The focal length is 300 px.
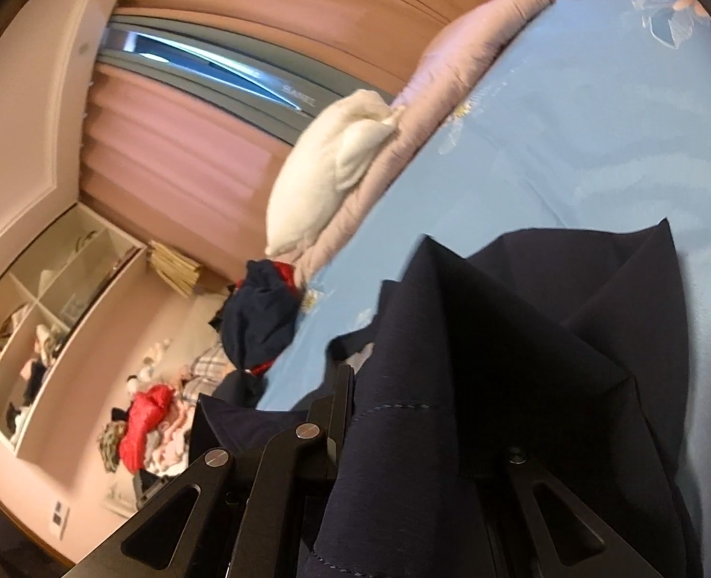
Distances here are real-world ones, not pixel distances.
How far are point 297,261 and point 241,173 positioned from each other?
2.664 ft

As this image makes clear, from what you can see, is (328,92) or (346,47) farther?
(328,92)

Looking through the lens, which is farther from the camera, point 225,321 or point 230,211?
point 230,211

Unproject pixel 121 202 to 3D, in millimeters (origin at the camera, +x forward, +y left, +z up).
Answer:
(1420, 1509, 573)

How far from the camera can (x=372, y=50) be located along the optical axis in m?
0.92

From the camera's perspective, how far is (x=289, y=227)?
759 mm

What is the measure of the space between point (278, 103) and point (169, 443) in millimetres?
1450

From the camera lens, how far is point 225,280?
174.6 centimetres

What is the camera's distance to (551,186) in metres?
0.17

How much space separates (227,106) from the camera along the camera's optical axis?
109.8 centimetres

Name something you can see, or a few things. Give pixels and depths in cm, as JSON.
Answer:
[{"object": "sheet", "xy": [580, 135], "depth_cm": 15.5}]

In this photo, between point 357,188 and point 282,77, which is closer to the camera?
point 357,188

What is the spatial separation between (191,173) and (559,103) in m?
1.64

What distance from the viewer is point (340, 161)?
604mm

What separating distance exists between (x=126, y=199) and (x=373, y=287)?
1.88m

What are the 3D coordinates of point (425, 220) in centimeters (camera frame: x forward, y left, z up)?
(35.9, -8.8, 8.6)

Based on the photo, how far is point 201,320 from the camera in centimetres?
155.8

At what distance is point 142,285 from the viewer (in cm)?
158.8
